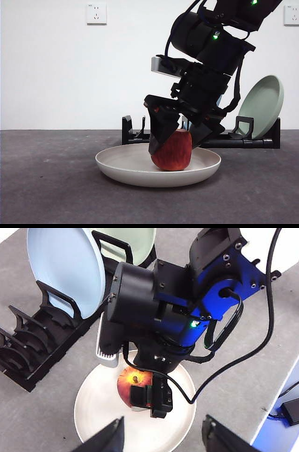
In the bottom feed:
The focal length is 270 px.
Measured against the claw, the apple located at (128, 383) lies left.
